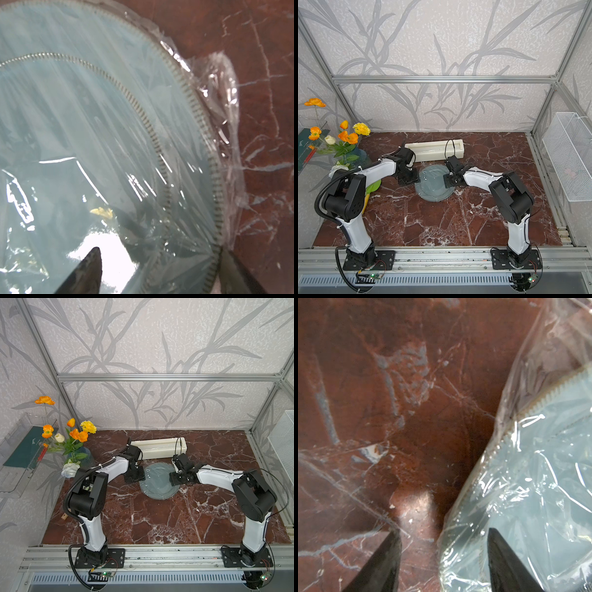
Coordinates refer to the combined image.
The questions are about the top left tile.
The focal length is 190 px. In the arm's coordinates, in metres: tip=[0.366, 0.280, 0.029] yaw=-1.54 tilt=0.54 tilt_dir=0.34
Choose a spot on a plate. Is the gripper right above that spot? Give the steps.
Plate: at (60, 111)
Where the gripper would land: (163, 241)
Offset right in the picture ≈ -0.065 m
Offset up in the picture ≈ 0.073 m
Picture right, in the arm's axes = (cos(yaw), sin(yaw)) = (cos(-1.54), sin(-1.54)) = (0.031, -1.000)
Picture up, in the arm's axes = (-sin(yaw), cos(yaw)) = (1.000, 0.031)
Move = offset right × picture right + offset up × picture up = -0.065 × (0.031, -1.000) + 0.073 × (1.000, 0.031) = (0.071, 0.067) m
Goal = tip + move = (0.366, 0.280) + (0.071, 0.067) = (0.437, 0.347) m
Distance to move = √(0.071² + 0.067²) = 0.098 m
Lined up (within 0.02 m)? 0.098 ≥ 0.02, so no
